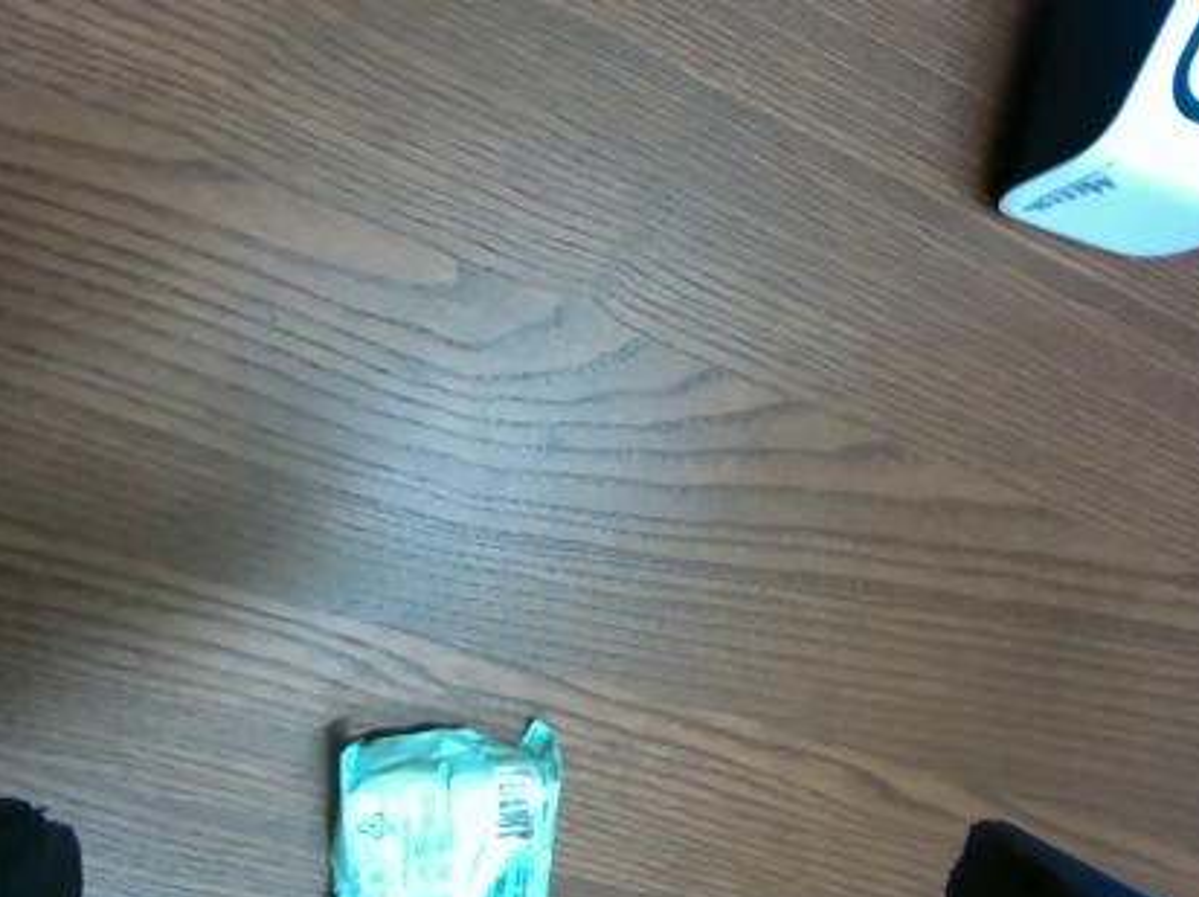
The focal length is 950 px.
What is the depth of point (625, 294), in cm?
32.4
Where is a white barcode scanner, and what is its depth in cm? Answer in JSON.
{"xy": [1191, 100], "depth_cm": 30.0}
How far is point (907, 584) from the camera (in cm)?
37.2
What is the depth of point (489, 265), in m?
0.310
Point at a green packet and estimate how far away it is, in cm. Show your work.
Location: (445, 840)
Edges: (336, 875), (547, 894)
Size in pixels = √((547 - 336)² + (894 - 875)²) = 212 px
True size ≈ 7.1 cm
Depth = focal length × true size / size in pixels = 950 × 7.1 / 212 = 31.8 cm
